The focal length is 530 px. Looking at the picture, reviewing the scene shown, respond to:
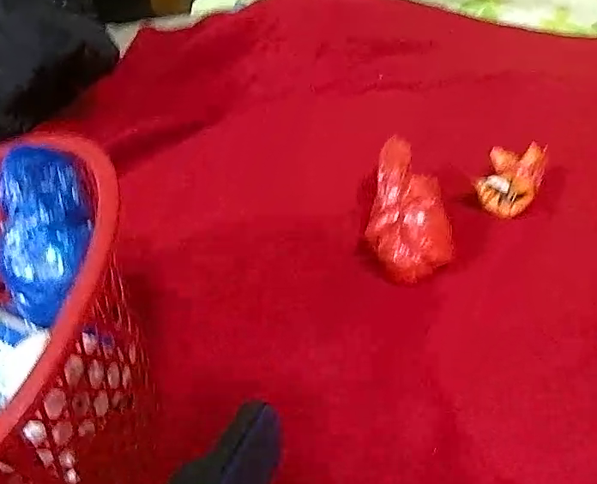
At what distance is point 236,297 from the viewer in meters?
0.368

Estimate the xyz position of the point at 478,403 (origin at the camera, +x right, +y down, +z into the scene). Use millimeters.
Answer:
(94, 88, 262)

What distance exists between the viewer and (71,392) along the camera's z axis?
0.685ft

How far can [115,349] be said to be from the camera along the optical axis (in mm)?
248

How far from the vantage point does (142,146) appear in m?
0.570

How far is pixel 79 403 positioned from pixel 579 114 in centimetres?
51.3

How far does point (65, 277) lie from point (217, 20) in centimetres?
54.6

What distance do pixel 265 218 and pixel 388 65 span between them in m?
0.323

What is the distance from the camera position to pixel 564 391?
0.251m

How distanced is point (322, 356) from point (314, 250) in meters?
0.100

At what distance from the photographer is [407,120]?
526 millimetres

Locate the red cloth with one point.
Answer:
(538, 331)

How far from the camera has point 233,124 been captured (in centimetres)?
59.1

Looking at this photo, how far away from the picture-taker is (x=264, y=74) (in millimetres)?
660

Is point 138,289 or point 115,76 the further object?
point 115,76

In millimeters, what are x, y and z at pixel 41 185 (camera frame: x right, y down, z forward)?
(-142, -31, 261)

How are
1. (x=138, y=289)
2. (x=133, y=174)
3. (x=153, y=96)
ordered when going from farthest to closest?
(x=153, y=96), (x=133, y=174), (x=138, y=289)

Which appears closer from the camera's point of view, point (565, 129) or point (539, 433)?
point (539, 433)
